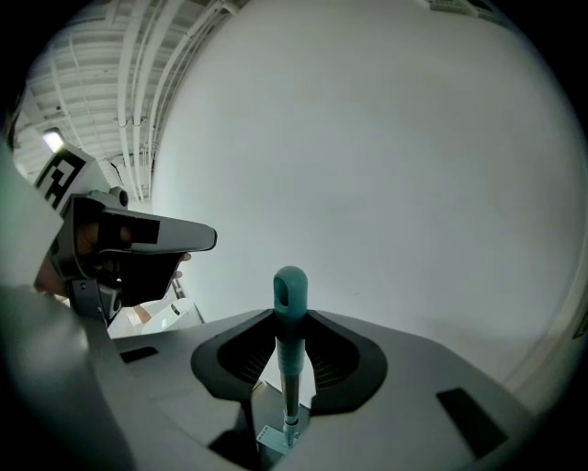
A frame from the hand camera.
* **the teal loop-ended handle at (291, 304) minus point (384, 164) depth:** -63 millimetres
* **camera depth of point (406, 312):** 172 millimetres
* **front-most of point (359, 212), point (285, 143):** point (359, 212)
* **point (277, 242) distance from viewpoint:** 299 millimetres
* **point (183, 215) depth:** 725 millimetres
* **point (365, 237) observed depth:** 194 millimetres
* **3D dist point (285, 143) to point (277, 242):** 201 millimetres
